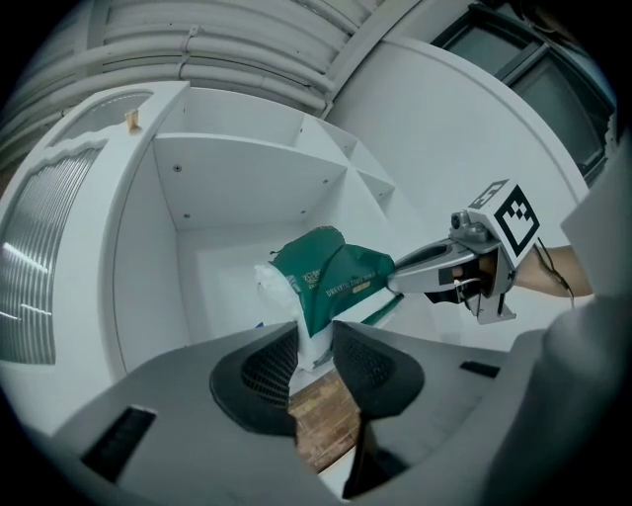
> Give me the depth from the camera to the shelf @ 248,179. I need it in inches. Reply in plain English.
Looking through the camera, the shelf @ 248,179 is about 10.4 in away.
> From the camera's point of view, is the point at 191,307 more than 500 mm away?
nope
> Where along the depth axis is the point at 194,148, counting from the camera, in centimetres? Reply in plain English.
The range from the camera to the point at 194,148 is 16.0 cm.
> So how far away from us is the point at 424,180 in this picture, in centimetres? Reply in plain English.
From where the picture was taken, the point at 424,180 is about 68.1 cm away.
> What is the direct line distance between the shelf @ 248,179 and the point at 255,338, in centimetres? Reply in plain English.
The 3D distance between the shelf @ 248,179 and the point at 255,338 comes to 28.9 cm.
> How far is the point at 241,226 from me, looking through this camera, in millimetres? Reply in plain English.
The point at 241,226 appears at a camera distance of 386 mm.
